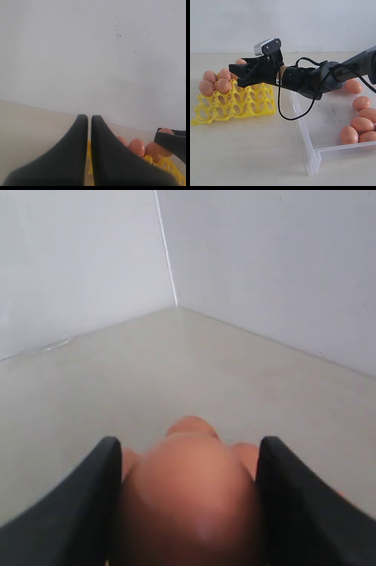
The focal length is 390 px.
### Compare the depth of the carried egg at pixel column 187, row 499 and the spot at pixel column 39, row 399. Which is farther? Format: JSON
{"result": "spot at pixel column 39, row 399"}

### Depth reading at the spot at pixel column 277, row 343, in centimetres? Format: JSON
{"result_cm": 53.6}

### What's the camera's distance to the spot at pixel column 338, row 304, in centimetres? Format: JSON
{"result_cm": 41.7}

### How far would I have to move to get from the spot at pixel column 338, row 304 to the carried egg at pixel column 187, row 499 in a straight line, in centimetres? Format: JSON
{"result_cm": 38.4}

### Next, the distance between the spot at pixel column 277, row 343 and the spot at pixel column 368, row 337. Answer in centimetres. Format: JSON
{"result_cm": 15.1}

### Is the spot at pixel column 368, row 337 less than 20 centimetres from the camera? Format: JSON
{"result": false}

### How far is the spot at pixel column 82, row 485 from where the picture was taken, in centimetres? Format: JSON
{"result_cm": 9.0}

